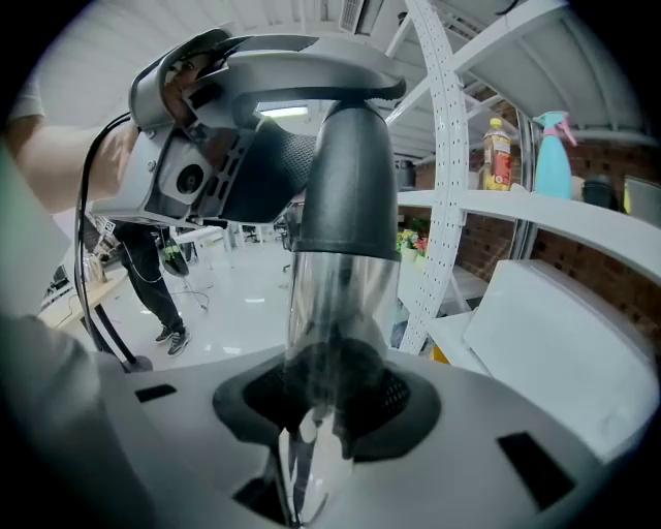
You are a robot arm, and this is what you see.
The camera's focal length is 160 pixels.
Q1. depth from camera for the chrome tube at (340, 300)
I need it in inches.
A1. From where the picture was taken, the chrome tube at (340, 300) is about 2.4 inches away.

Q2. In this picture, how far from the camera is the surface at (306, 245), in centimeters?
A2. The surface at (306, 245) lies at roughly 6.4 centimeters from the camera.

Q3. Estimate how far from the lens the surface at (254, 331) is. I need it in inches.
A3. The estimated depth of the surface at (254, 331) from the camera is 49.5 inches.

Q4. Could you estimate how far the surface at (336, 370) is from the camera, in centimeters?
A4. In camera coordinates, the surface at (336, 370) has a depth of 6.1 centimeters.

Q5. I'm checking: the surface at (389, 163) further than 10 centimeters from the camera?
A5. no

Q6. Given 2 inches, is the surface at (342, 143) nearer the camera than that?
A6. no

